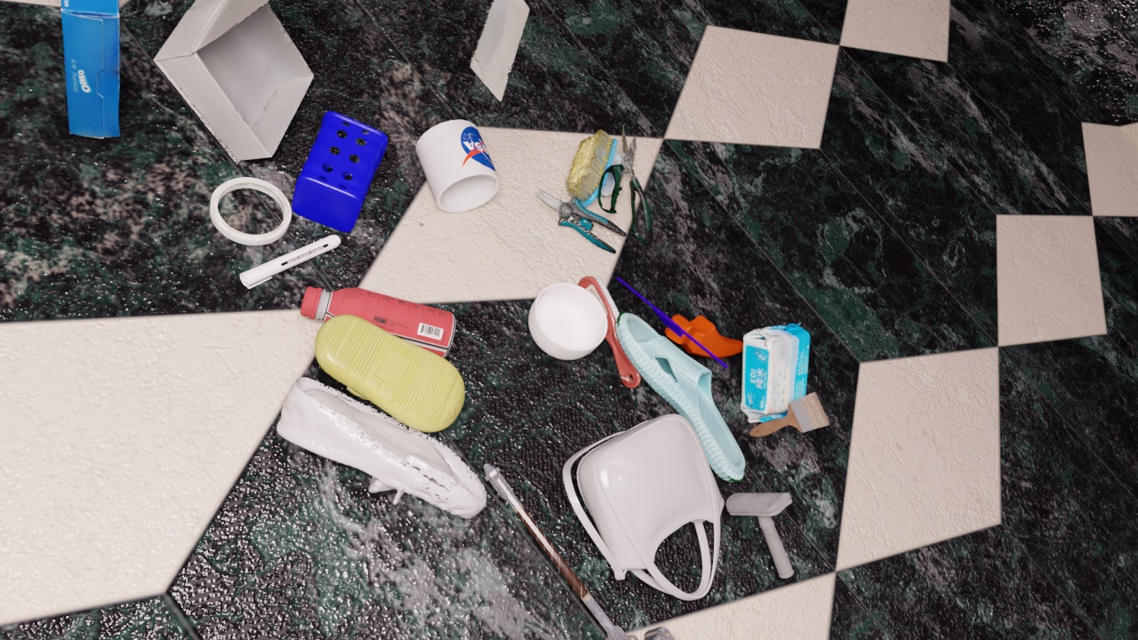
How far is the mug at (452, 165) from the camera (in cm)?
113.0
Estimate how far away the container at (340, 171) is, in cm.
103.4
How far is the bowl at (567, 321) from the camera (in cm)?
109.1
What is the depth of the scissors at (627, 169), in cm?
126.7
